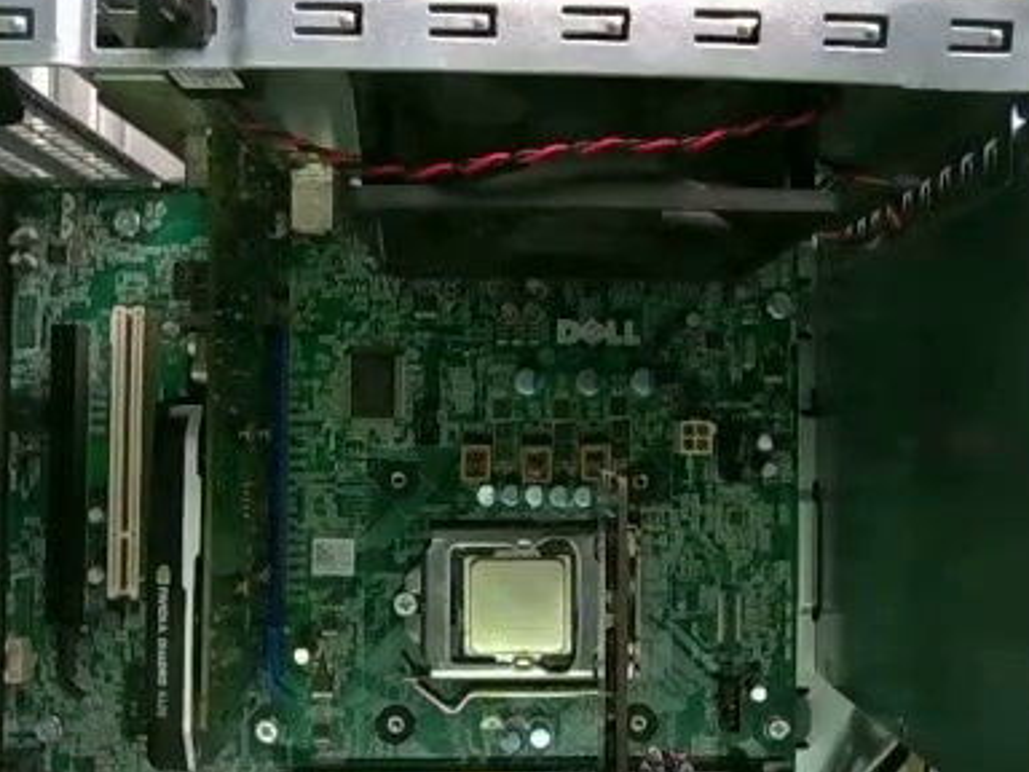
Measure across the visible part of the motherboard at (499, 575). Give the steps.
Physical size ≈ 24.3 cm
Endpoints: (5, 572), (793, 577)
Apparent size = √((793 − 5)² + (577 − 572)²) = 788 px
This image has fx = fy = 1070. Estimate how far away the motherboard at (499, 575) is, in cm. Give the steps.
Depth = focal length × physical size / apparent size = 1070 × 24.3 / 788 = 33.0 cm
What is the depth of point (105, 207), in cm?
32.8
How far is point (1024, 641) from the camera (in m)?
0.20
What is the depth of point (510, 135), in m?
0.19
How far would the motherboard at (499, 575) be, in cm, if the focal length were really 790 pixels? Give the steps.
Depth = focal length × physical size / apparent size = 790 × 24.3 / 788 = 24.4 cm
